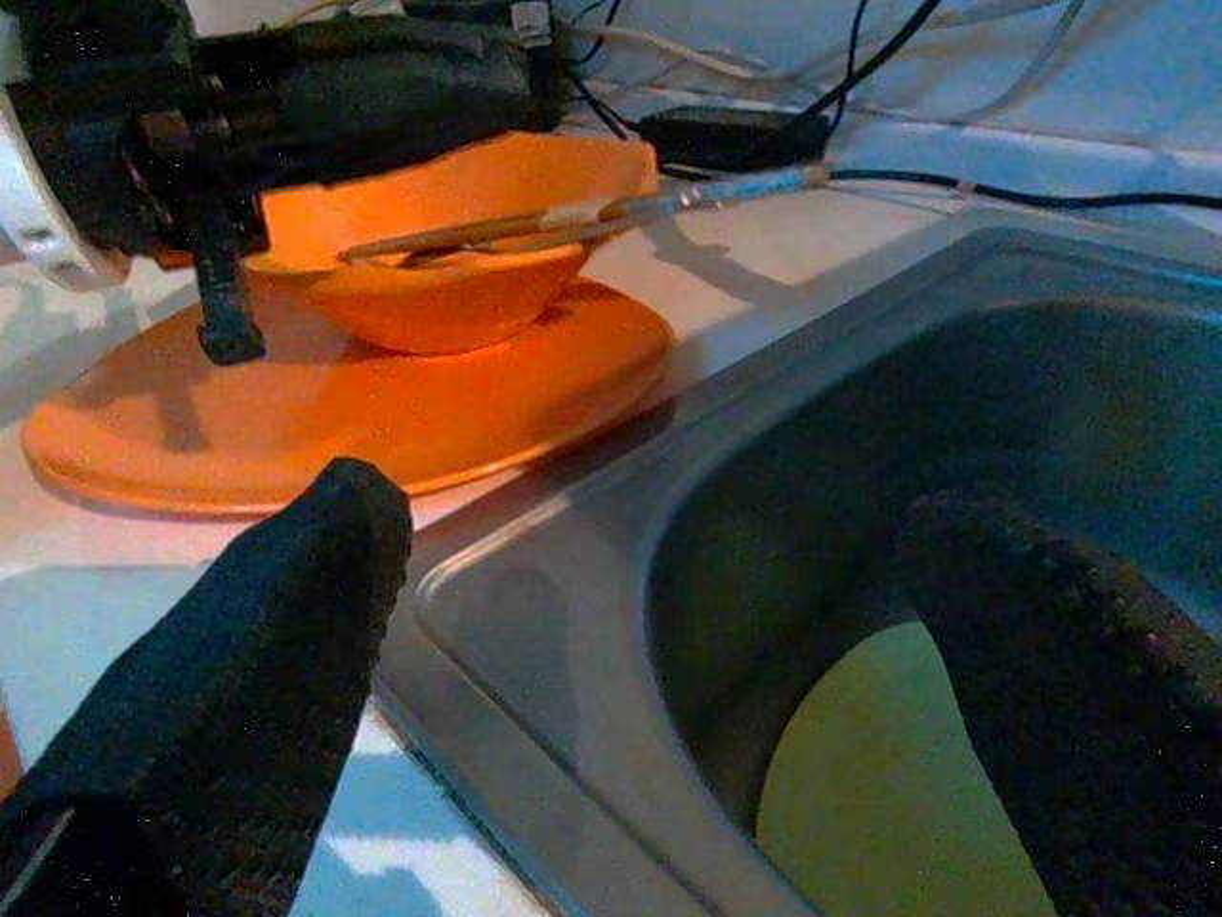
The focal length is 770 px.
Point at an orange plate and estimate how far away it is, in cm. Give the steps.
Location: (163, 430)
Edge pixels: (25, 428), (669, 348)
Apparent size = sqrt((669 - 25)^2 + (428 - 348)^2) = 649 px
True size ≈ 23.2 cm
Distance from the camera = focal length * true size / apparent size = 770 * 23.2 / 649 = 27.5 cm
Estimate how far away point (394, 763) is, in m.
0.172
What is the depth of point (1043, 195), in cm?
45.3
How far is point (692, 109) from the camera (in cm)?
59.5
